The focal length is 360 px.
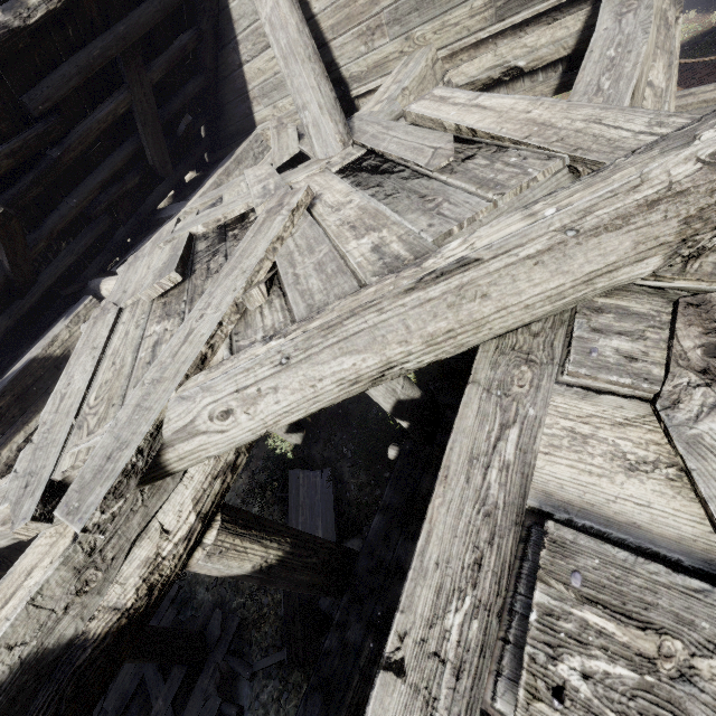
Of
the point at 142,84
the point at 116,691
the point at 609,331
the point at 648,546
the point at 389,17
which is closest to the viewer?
the point at 648,546

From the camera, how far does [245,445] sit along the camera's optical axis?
3057mm

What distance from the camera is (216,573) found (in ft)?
9.73

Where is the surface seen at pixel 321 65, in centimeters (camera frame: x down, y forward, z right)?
(-302, 369, -38)

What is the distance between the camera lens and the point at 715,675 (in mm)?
742

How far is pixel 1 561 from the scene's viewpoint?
22.7 ft

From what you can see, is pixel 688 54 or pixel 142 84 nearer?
pixel 142 84

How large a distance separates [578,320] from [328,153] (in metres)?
3.10

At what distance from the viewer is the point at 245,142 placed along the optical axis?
7281 mm

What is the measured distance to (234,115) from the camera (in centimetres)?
757

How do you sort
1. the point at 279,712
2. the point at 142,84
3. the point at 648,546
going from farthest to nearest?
the point at 279,712, the point at 142,84, the point at 648,546

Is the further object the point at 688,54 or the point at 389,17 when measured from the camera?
the point at 688,54

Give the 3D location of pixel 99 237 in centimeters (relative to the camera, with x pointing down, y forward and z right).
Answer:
(-221, 658, -476)

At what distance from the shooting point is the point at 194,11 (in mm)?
5898

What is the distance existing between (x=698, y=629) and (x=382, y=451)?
6673 millimetres

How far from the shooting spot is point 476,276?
1.32m

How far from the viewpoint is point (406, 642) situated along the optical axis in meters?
1.09

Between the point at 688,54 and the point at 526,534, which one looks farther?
the point at 688,54

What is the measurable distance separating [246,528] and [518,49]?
21.4 feet

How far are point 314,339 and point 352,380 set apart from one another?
0.24 metres

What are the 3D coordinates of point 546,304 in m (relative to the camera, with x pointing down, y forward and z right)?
(-0.20, 1.33, 0.70)

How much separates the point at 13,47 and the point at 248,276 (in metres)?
4.20

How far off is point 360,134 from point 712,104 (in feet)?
23.0
